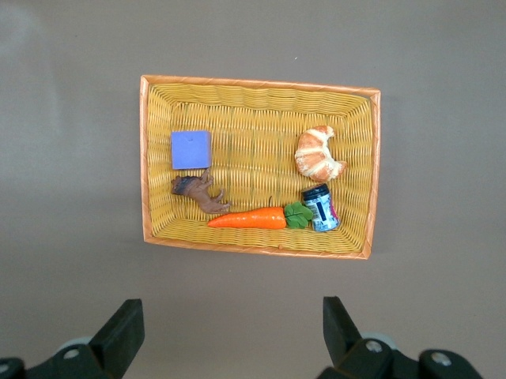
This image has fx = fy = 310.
1. Scanning the image column by column from right to left, which do you reach first, the carrot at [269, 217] or the purple cube at [190, 145]?
Options: the purple cube | the carrot
the carrot
2. Leave the rightmost of the two items and take the other. Which one gets taken, the purple cube at [190, 145] or the croissant?
Options: the croissant | the purple cube
the purple cube
